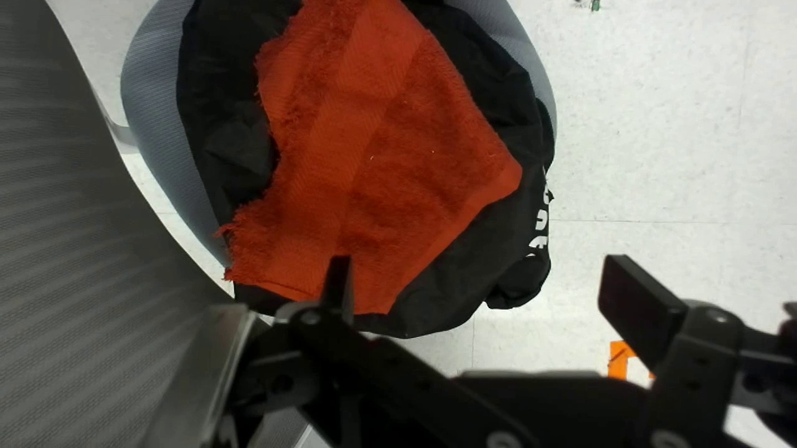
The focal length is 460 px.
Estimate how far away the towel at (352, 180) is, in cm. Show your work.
Physical span ≈ 22.6 cm
Opposite edges: (258, 83), (430, 261)
Apparent span = √((430 - 258)² + (261 - 83)²) = 248 px
Depth = focal length · physical span / apparent span = 460 · 22.6 / 248 = 41.9 cm
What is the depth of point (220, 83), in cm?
42.1
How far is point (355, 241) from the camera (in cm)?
41.1
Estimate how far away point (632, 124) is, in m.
1.109
